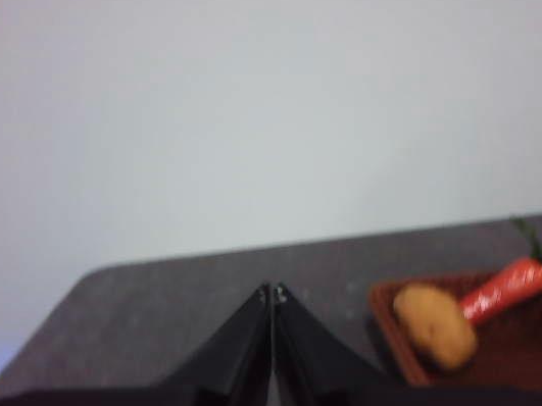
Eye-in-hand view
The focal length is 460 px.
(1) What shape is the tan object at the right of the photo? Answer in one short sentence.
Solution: It is a rounded, slightly oblong lump.
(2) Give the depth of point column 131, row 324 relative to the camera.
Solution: 0.623 meters
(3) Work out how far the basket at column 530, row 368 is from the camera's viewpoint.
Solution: 0.439 meters
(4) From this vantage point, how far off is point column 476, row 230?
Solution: 0.807 meters
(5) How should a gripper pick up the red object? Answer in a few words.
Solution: Grip gently across its narrow width.
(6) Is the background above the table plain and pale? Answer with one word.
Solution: Yes
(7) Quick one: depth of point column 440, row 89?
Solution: 0.767 meters
